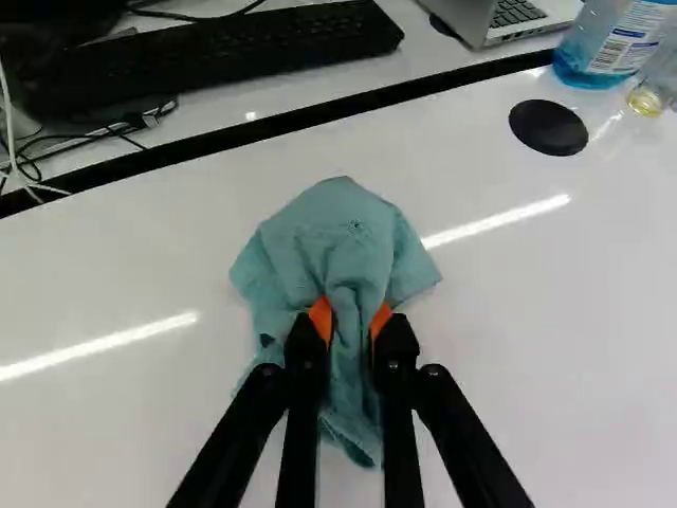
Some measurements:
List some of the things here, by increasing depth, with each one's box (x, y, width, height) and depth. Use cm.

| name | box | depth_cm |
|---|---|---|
| black round disc | [509, 99, 80, 58] | 28.6 |
| black keyboard | [25, 0, 379, 117] | 29.2 |
| silver laptop | [419, 0, 164, 48] | 29.7 |
| black round disc | [429, 14, 31, 26] | 35.4 |

